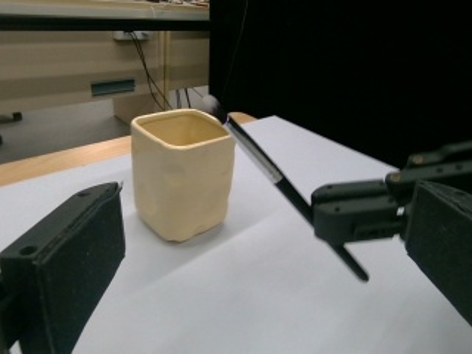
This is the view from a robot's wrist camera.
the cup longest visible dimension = 136 mm
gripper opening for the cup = 96 mm
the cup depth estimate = 279 mm
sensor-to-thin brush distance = 173 mm
